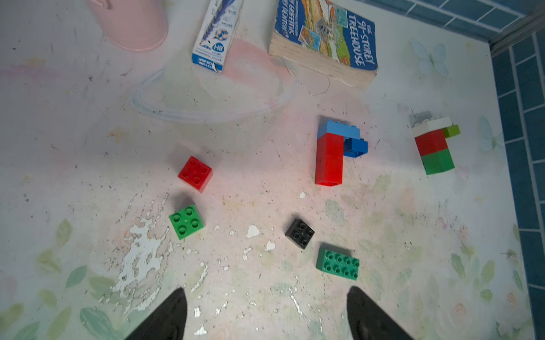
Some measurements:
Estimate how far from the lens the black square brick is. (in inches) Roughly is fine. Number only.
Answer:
11
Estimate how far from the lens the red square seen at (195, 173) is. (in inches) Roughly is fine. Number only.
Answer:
10
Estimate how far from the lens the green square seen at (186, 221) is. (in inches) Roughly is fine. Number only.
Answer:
9
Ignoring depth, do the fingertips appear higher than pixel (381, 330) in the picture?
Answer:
yes
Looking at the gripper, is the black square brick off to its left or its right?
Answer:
right
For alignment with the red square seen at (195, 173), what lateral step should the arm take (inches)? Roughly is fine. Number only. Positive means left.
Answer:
+4
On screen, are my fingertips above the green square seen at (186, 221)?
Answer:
no
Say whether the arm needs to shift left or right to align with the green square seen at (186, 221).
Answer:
left
